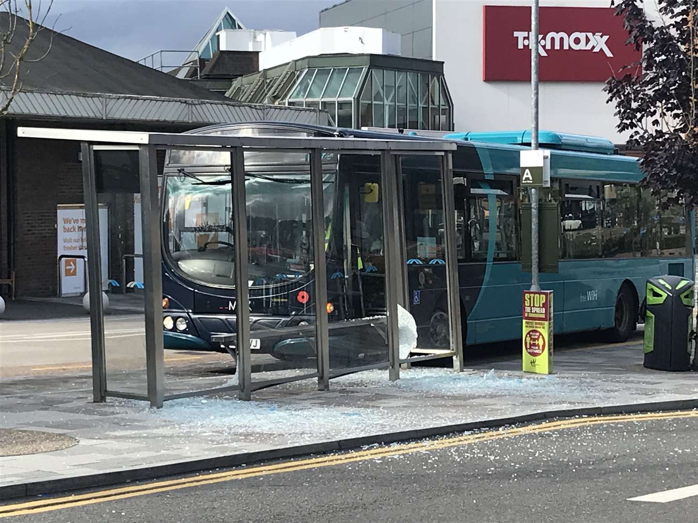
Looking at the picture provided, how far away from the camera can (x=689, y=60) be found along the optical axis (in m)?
14.9

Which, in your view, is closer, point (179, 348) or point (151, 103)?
point (179, 348)

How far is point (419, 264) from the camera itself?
1401 centimetres

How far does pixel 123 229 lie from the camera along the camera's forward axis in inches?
448

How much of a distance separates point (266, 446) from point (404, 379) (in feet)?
14.9

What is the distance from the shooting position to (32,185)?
2935cm

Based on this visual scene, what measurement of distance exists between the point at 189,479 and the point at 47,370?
752cm

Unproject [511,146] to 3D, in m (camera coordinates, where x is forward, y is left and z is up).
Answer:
(17.06, -2.46, 1.76)

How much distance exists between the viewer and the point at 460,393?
39.3 feet

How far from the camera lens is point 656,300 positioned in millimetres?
14796

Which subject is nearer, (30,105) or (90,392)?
(90,392)

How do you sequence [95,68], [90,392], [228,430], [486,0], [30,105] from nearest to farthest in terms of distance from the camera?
1. [228,430]
2. [90,392]
3. [30,105]
4. [95,68]
5. [486,0]

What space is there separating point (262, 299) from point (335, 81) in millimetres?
35473

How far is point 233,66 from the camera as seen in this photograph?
57.5 meters

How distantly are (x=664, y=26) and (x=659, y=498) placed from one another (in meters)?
9.39

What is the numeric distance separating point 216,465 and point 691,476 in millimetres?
3394

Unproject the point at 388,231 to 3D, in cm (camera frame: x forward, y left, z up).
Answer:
(1303, -46, 35)

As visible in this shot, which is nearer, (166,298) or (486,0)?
(166,298)

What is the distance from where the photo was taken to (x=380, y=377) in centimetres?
1336

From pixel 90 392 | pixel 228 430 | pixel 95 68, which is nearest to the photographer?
pixel 228 430

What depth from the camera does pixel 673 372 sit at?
14.5m

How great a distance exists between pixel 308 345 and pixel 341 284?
0.92 meters

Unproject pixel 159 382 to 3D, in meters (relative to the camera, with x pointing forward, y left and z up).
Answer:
(10.57, 1.78, -1.14)
